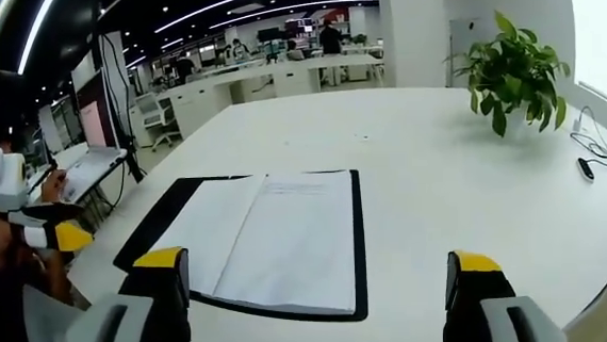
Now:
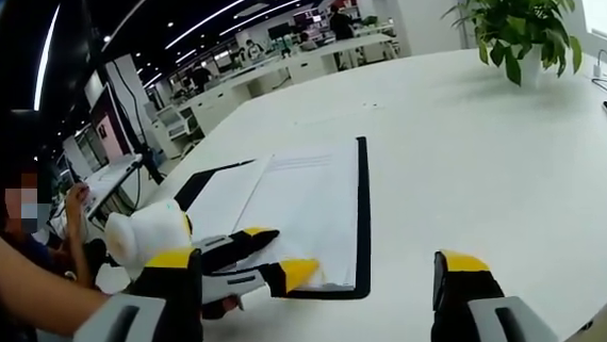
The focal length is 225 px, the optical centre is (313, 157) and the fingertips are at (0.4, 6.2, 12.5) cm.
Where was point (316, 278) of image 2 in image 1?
[315, 302]
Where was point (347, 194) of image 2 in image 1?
[342, 226]
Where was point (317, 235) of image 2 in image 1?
[316, 263]
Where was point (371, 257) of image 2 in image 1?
[367, 284]
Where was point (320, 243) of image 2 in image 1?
[319, 270]
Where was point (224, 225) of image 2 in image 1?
[219, 244]
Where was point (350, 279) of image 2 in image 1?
[350, 304]
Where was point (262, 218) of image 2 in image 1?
[259, 242]
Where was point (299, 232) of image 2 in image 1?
[298, 259]
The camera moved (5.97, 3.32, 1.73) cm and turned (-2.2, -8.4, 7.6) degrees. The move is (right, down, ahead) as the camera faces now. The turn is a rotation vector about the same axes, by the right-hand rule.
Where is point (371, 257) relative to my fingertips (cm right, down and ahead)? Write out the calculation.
Same point in image 1: (367, 284)
Lens distortion: too large to triangulate
Depth by eye ≈ 22.3 cm
Right of the camera ≈ 6.3 cm
Down from the camera ≈ 10.9 cm
From the fingertips = (right, down, depth) − fingertips = (6.3, 10.9, 22.3) − (0.4, 6.2, 12.5) = (5.9, 4.7, 9.8) cm
Would closing now pinch that exact spot? no
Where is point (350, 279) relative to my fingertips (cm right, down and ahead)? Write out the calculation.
Same point in image 1: (350, 304)
Lens distortion: too large to triangulate
Depth by eye ≈ 19.8 cm
Right of the camera ≈ 3.7 cm
Down from the camera ≈ 12.1 cm
From the fingertips = (right, down, depth) − fingertips = (3.7, 12.1, 19.8) − (0.4, 6.2, 12.5) = (3.3, 5.9, 7.3) cm
Would closing now pinch that exact spot? no
